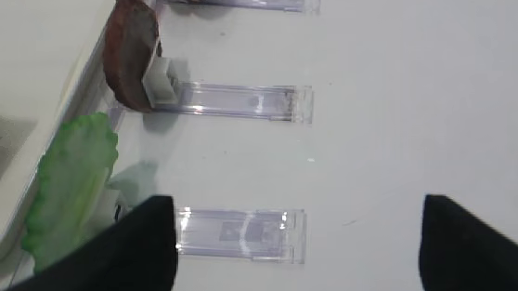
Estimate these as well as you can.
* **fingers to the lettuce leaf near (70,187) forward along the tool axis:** 13 centimetres.
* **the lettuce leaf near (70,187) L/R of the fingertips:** Left.
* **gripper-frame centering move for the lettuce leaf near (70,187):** Left 13 centimetres, down 6 centimetres.
